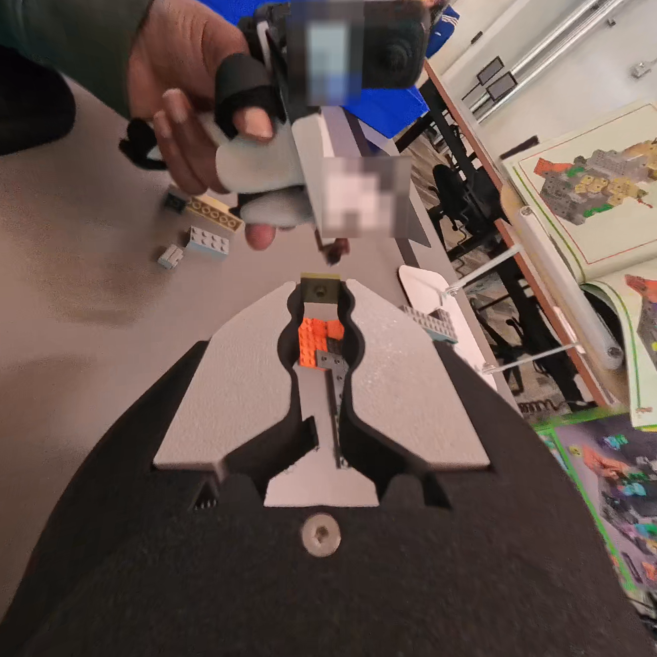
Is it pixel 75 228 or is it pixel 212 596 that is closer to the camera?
pixel 212 596

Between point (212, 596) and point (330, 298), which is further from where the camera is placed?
point (330, 298)

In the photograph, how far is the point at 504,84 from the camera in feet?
13.535

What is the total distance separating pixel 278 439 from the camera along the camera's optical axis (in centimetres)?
7.1

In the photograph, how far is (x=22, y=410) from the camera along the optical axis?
0.494ft

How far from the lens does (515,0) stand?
12.703 ft

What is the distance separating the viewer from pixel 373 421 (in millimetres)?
73

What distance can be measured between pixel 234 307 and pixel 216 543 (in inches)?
8.66

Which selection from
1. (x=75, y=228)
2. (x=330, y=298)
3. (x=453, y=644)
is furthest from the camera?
(x=75, y=228)

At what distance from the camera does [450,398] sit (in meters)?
0.079

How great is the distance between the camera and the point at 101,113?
9.52 inches

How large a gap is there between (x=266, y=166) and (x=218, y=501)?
14.0cm

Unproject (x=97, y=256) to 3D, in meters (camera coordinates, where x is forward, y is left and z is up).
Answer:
(0.199, 0.148, 0.047)

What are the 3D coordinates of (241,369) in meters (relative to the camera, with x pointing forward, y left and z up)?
(0.085, 0.023, -0.010)

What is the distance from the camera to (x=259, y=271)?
290mm

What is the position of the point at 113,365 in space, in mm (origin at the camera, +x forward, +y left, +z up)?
(183, 123, -20)

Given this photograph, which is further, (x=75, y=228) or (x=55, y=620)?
(x=75, y=228)

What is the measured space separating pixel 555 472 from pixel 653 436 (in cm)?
48.9

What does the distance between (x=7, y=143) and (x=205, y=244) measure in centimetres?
12.4

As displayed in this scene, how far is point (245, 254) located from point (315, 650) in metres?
0.279

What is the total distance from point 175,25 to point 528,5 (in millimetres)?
5786

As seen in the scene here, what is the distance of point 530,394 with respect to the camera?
2.837 metres

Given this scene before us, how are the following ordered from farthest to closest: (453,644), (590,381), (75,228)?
(590,381) > (75,228) > (453,644)
